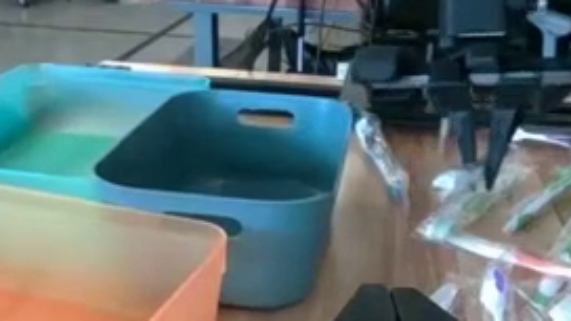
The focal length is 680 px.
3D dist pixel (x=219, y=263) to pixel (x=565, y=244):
27 cm
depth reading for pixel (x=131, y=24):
525 cm
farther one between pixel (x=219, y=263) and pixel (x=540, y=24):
pixel (x=540, y=24)
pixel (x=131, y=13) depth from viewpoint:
549 cm
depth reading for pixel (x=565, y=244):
48 cm
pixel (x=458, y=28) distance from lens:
44 cm
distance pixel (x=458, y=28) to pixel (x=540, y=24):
6 cm
